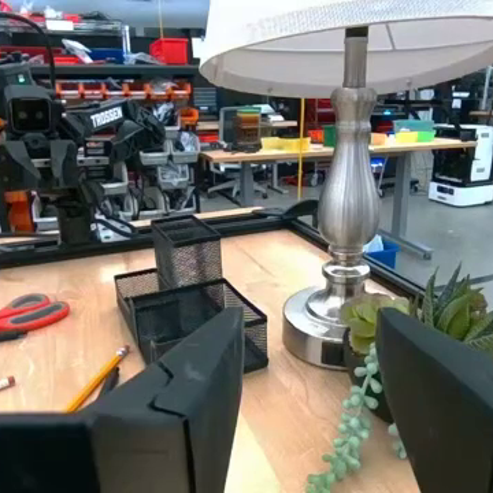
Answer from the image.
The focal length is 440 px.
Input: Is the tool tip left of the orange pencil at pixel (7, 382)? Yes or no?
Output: No.
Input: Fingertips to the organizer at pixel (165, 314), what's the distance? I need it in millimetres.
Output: Roughly 376 millimetres.
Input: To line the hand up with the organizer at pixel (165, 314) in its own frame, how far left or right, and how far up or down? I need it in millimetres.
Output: It's 117 millimetres to the left and 172 millimetres down in the gripper's frame.
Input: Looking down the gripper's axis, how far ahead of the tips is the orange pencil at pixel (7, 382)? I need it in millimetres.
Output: 230 millimetres or so.
